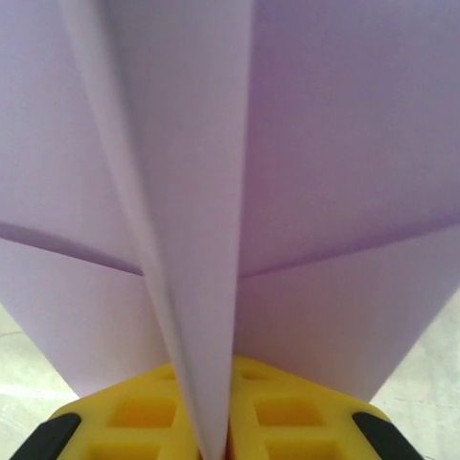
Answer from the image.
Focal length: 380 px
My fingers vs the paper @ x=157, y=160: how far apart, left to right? 0.5 in left
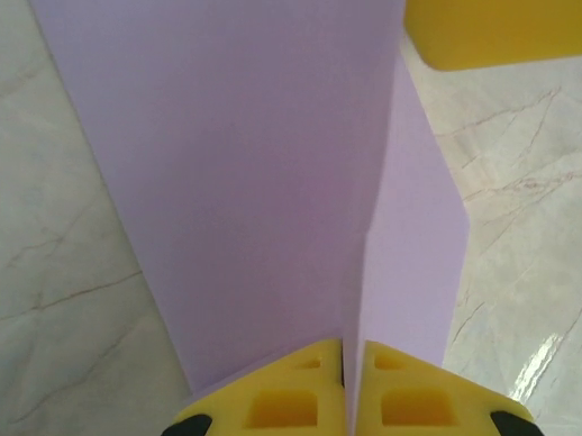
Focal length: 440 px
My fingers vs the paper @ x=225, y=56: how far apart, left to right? 1.3 in left
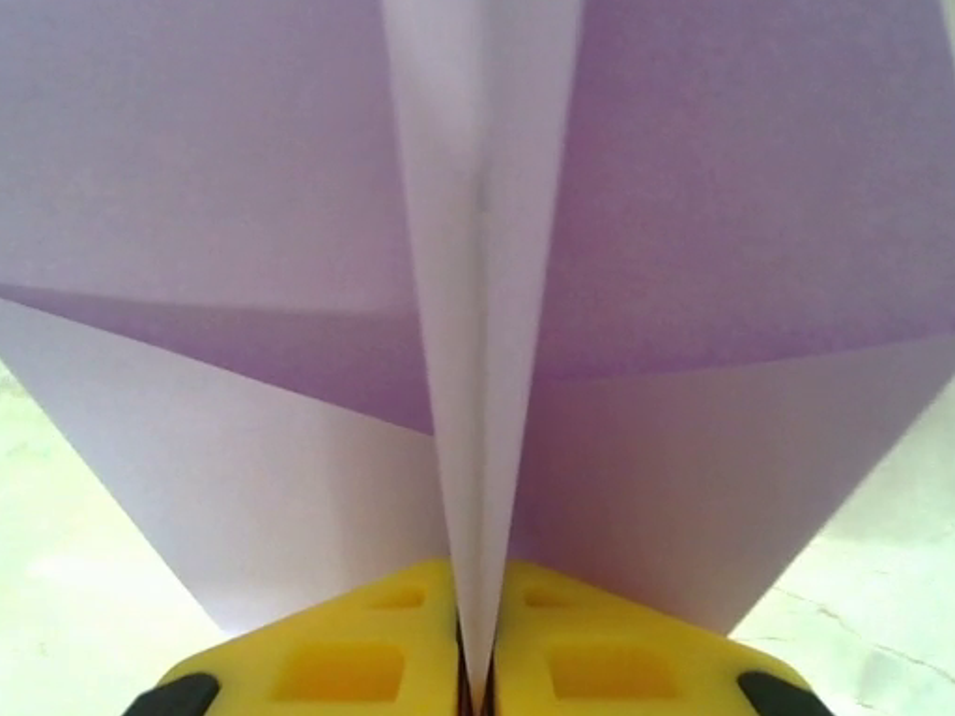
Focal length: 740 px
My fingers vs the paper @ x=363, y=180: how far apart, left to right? 0.5 in left
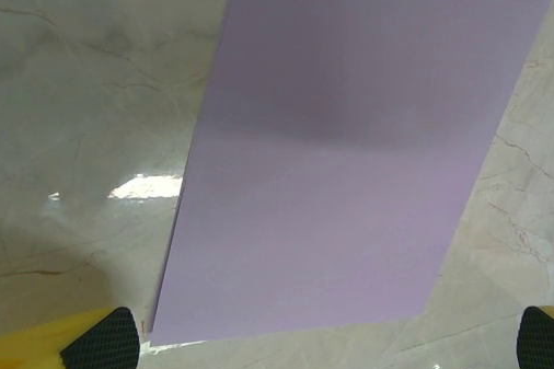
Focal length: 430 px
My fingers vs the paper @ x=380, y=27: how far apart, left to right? 0.5 in right
